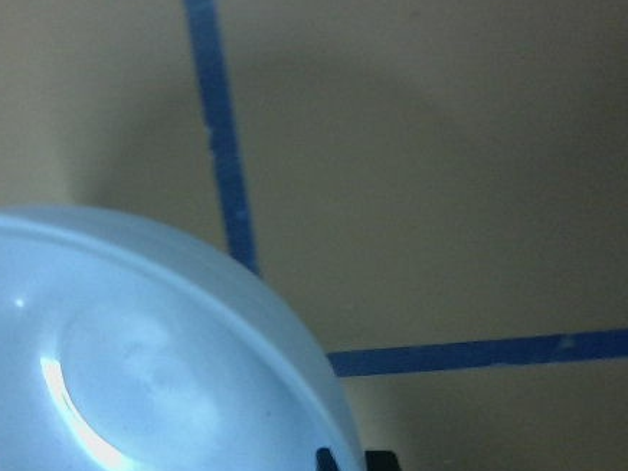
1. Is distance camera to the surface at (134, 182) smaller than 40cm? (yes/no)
yes
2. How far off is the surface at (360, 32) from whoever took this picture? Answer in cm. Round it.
Approximately 21cm.
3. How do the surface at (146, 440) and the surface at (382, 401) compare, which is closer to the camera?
The surface at (146, 440), it seems.
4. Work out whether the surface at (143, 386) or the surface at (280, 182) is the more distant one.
My answer is the surface at (280, 182).
